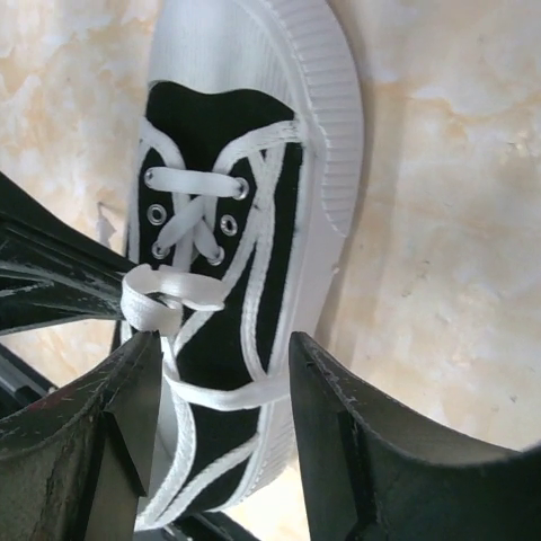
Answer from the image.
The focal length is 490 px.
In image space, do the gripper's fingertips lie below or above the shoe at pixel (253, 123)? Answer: below
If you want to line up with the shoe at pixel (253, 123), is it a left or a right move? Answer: right
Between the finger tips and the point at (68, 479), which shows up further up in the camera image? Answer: the finger tips
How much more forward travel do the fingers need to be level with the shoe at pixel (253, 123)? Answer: 7.9cm
